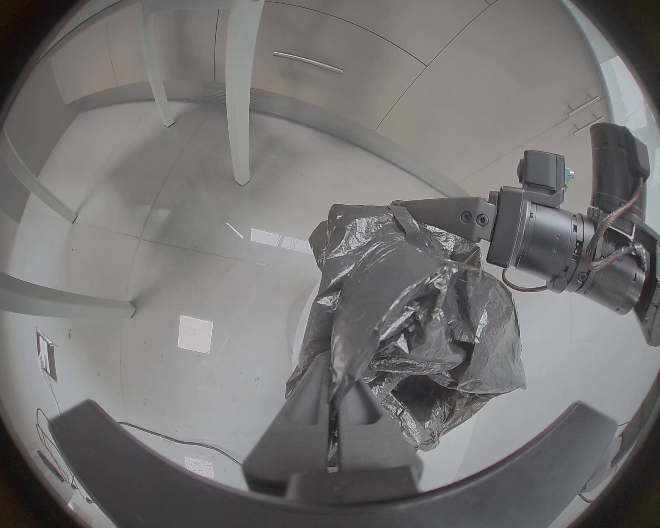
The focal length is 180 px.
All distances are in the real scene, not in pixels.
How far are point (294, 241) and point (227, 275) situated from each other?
15.6cm

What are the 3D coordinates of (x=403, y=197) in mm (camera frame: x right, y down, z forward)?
(251, -228, 563)

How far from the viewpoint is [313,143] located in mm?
468

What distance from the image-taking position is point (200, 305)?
0.944 ft

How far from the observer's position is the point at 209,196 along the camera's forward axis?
0.33 meters

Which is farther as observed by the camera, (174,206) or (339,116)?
(339,116)

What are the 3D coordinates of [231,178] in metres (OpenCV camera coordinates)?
(-0.233, -0.201, 0.360)

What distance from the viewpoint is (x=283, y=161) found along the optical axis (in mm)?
419

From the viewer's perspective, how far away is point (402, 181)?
22.92 inches

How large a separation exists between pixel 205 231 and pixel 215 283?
0.11 metres

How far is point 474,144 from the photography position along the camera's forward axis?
0.37 meters

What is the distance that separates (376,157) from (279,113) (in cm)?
35.2

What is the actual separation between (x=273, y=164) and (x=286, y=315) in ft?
1.20

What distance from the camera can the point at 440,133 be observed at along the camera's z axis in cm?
37.6

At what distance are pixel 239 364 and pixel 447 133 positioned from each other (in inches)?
29.50

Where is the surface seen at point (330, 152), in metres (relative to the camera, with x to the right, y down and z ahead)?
(0.002, -0.339, 0.484)

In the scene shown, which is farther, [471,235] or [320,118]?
[320,118]

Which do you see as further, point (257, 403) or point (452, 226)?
point (257, 403)

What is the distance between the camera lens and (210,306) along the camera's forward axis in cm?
29.5

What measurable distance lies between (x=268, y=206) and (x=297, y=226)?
81 millimetres

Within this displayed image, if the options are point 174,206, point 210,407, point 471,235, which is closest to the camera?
point 471,235

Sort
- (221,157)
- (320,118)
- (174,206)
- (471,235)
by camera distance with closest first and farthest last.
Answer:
1. (471,235)
2. (174,206)
3. (221,157)
4. (320,118)

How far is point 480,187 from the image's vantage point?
0.52 meters
